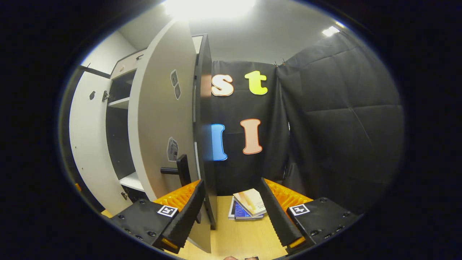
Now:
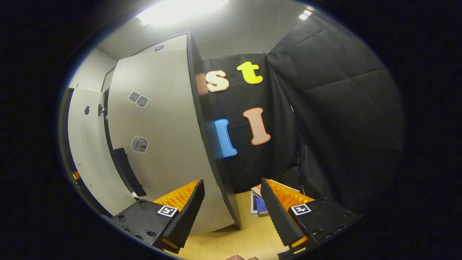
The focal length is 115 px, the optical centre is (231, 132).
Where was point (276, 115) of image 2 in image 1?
[272, 129]
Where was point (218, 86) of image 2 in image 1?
[222, 90]
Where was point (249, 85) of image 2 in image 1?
[253, 95]
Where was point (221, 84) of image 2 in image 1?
[226, 90]
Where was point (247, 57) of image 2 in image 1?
[258, 66]
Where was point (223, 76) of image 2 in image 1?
[230, 81]
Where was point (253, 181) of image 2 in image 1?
[237, 187]
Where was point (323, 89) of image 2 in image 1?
[323, 113]
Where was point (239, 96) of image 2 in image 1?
[240, 105]
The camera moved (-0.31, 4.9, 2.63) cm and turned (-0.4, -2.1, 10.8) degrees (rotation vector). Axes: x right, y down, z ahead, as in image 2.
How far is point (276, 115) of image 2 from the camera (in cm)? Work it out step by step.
Same point in image 1: (272, 129)
Lens distortion: small
With the camera's turn undone = (272, 129) rotated by (0.4, 2.1, -10.8) degrees = (275, 120)
Shift in y = 120 - 115 = 5 px, too small to triangulate
Estimated depth ≈ 84.0 cm
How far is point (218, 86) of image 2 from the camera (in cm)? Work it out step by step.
Same point in image 1: (222, 90)
Lens distortion: too large to triangulate
Estimated depth ≈ 78.7 cm
